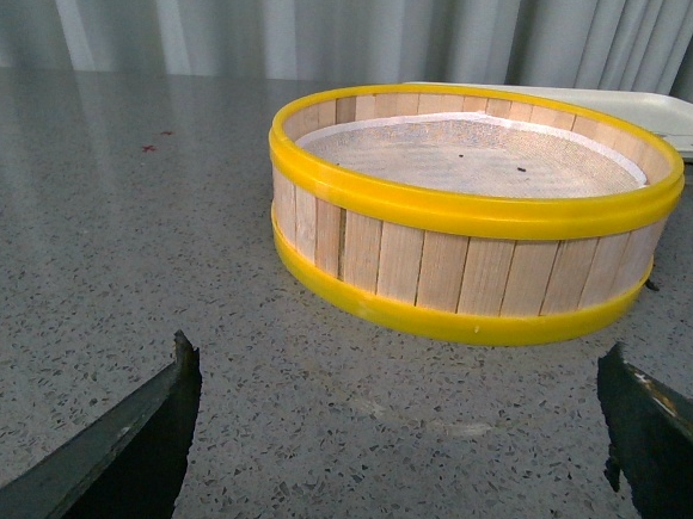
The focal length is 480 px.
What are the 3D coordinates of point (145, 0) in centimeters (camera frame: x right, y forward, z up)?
(-28.2, 67.6, 36.3)

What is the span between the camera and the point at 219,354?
0.194m

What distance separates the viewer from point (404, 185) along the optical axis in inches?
7.26

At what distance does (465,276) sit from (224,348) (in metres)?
0.103

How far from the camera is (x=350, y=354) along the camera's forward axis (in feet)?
0.648

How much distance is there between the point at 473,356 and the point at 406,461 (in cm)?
6.2

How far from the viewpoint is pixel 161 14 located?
26.34 inches

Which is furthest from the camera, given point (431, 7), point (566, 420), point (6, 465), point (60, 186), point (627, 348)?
point (431, 7)

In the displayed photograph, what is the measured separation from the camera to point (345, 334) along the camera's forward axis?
0.685ft

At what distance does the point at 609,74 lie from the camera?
2.302 feet

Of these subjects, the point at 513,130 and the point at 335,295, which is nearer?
the point at 335,295

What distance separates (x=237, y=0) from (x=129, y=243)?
55.2cm

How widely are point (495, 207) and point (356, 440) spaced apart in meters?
0.097

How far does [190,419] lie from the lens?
0.305ft

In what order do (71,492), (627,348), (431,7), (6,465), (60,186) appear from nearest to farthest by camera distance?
1. (71,492)
2. (6,465)
3. (627,348)
4. (60,186)
5. (431,7)

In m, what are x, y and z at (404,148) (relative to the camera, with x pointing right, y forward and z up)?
(0.042, 0.347, 0.080)

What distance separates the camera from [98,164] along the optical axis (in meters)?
0.375

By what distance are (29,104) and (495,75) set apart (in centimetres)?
61.2

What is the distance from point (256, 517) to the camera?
0.447 feet

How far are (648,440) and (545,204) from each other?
0.108 m

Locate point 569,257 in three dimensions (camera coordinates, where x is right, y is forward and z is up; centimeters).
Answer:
(8.8, 18.6, 0.1)

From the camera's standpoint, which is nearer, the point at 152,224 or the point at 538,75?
the point at 152,224

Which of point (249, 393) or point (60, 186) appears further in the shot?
point (60, 186)
